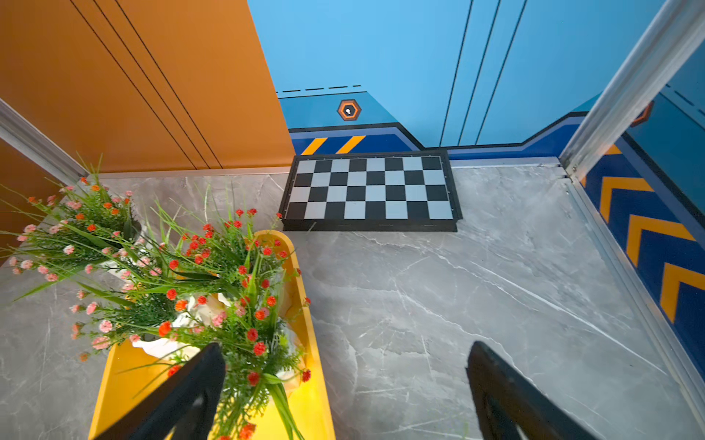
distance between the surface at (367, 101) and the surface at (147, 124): 482 millimetres
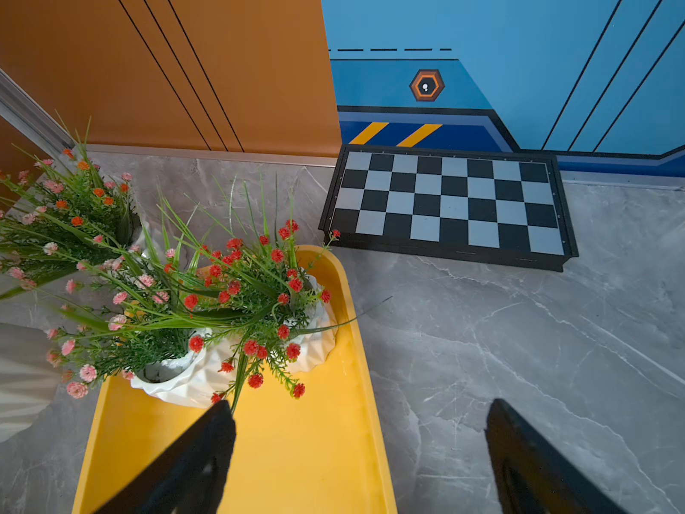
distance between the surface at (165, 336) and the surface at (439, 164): 384 millimetres
